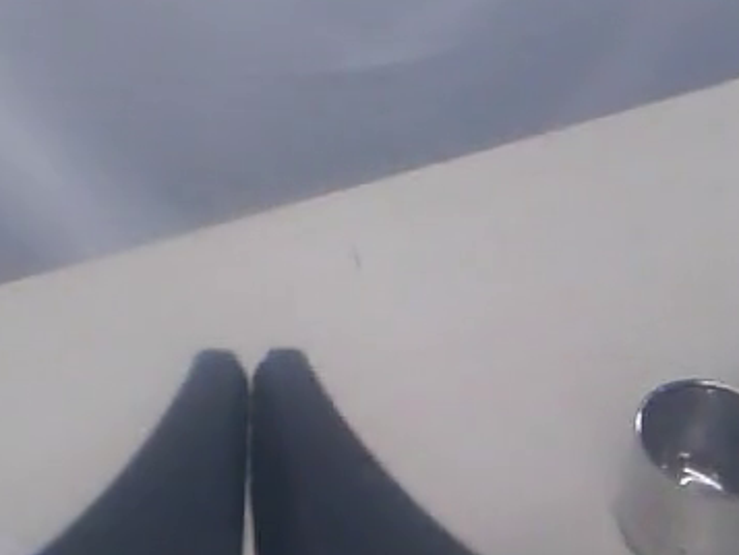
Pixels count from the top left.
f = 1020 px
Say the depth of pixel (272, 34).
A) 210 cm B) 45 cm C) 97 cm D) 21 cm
C
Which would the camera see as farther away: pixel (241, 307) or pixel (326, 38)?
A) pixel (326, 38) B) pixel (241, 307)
A
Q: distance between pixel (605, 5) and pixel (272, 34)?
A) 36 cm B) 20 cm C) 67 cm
A
